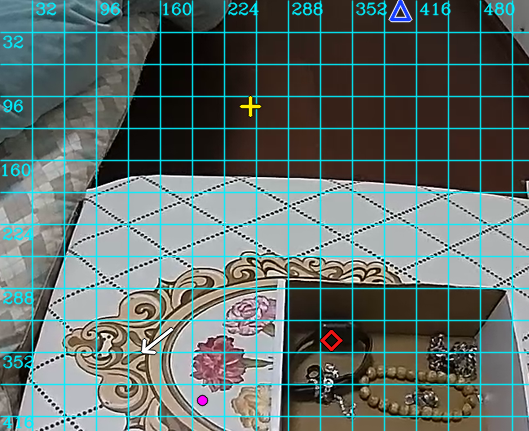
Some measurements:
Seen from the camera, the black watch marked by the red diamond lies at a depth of 38.4 cm.
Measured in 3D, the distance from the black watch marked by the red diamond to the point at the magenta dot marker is 11.3 cm.
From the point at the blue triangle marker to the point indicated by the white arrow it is 185.4 cm.
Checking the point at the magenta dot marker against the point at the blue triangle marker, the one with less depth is the point at the magenta dot marker.
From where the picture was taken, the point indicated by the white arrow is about 39.7 cm away.
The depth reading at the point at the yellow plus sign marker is 137.9 cm.
